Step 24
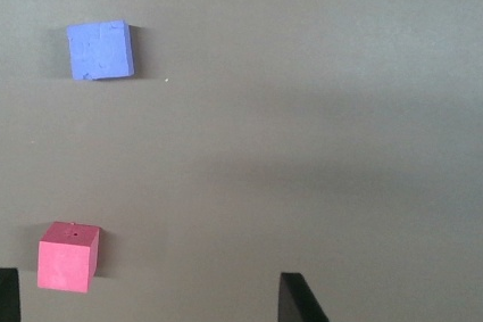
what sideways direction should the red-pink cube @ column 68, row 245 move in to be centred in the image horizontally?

right

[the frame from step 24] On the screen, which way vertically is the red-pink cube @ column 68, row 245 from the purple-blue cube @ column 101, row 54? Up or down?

down

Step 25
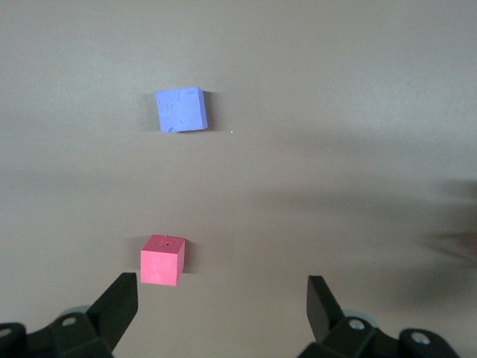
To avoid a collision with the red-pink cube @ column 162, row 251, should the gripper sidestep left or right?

right

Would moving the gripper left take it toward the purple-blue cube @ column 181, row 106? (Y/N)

Y

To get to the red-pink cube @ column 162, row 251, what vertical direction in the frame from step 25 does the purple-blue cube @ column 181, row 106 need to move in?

down

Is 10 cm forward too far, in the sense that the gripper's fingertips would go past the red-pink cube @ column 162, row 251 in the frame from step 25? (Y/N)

N

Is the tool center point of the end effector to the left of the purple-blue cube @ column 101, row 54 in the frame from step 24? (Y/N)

N

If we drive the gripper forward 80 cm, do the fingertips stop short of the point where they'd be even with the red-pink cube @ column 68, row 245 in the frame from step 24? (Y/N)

N

